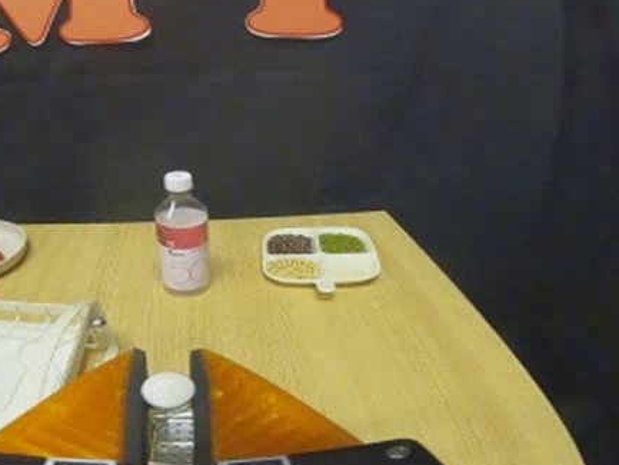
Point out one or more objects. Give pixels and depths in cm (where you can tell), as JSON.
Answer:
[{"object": "wooden table", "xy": [398, 348], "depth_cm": 49.4}, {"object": "white cap", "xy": [169, 392]}, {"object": "red label", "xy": [183, 233], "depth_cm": 49.3}, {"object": "white divided dish", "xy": [320, 258], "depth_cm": 62.2}]

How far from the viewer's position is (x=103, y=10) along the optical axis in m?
0.584

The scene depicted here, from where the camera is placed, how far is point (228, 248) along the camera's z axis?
2.121 feet

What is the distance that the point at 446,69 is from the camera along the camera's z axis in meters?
0.751

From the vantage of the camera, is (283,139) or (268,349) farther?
(283,139)

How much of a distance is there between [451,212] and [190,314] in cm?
57.5

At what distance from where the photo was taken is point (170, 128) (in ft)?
2.336

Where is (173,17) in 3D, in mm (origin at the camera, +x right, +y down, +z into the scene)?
(-186, -372, 618)

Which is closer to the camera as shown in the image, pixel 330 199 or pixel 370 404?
pixel 370 404

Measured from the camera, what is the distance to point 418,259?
642 millimetres

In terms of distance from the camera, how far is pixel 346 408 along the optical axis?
0.419 m

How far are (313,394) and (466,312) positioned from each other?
0.732ft

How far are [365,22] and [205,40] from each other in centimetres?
26.1

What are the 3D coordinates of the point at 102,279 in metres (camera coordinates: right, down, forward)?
(-0.262, 0.074, 0.558)

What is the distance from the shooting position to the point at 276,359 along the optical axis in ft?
1.547

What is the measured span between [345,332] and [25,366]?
1.122 feet

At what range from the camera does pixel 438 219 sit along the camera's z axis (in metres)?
0.899
